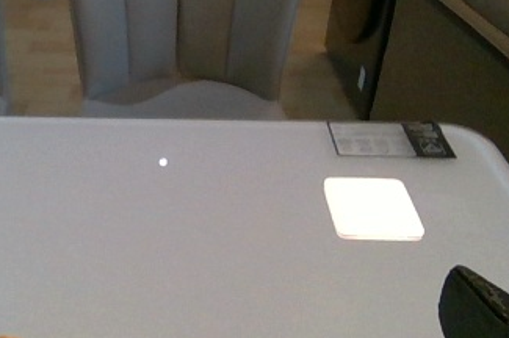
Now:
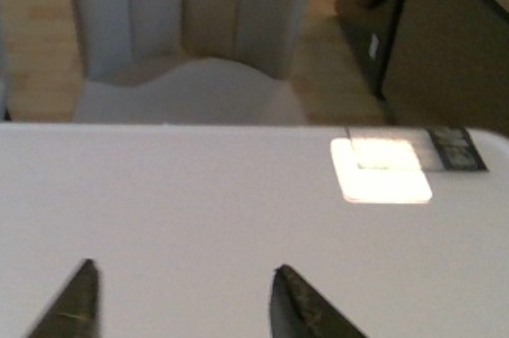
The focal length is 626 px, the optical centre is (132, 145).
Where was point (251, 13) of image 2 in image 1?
[241, 35]
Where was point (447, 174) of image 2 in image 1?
[419, 160]
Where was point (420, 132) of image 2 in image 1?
[395, 125]
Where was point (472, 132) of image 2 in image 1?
[442, 125]
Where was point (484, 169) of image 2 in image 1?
[453, 157]
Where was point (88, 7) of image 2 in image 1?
[88, 27]
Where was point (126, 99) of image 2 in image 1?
[123, 116]
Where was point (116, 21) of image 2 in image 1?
[114, 42]
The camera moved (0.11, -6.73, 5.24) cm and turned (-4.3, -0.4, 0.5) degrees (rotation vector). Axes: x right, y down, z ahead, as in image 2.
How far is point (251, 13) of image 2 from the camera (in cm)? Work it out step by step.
In image 1: (241, 35)
Lens distortion: small
Corrected for the turn = (241, 35) rotated by (4.3, 0.4, -0.5) degrees = (246, -15)
Disparity in y = -15 - 13 = -28 px
Pixels from centre = -15 - 145 = -160 px
Depth = (focal length * move down - pixels from centre * move ahead) / disparity = (626 * (-6.73) - (-160) * 5.24) / (-28) = (-4212.98 - (-838.4)) / (-28) = -3374.58 / (-28) = 120.5 cm
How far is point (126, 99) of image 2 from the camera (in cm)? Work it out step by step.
In image 1: (123, 116)
Lens distortion: small
Corrected for the turn = (123, 116) rotated by (4.3, 0.4, -0.5) degrees = (127, 69)
Disparity in y = 69 - 99 = -30 px
Pixels from centre = 69 - 145 = -76 px
Depth = (focal length * move down - pixels from centre * move ahead) / disparity = (626 * (-6.73) - (-76) * 5.24) / (-30) = (-4212.98 - (-398.24)) / (-30) = -3814.74 / (-30) = 127.2 cm
